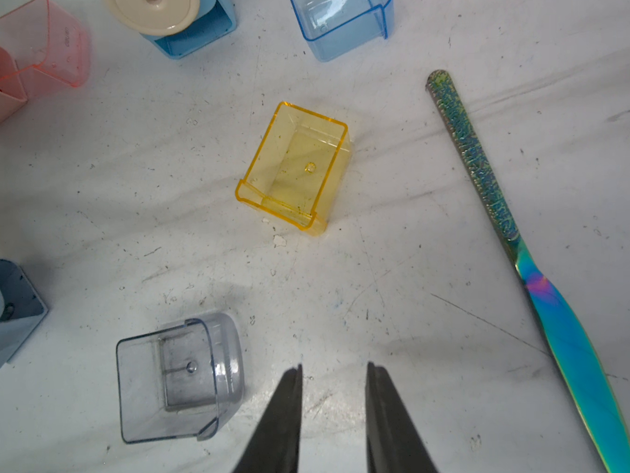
Q1. Based on the wrist camera, what up or down move of the end effector aligns it with the translucent yellow tray at (x=289, y=183)? Reply in plain English.
A1. It's 0.3 inches up.

Q2. how far do I still have to push forward to be even with the translucent yellow tray at (x=289, y=183)
Reply in plain English.
A2. 5.0 inches in the pointing direction.

Q3. Determine the left-right offset of the translucent yellow tray at (x=289, y=183) from the fingertips. Reply in plain English.
A3. Should be 1.2 inches left.

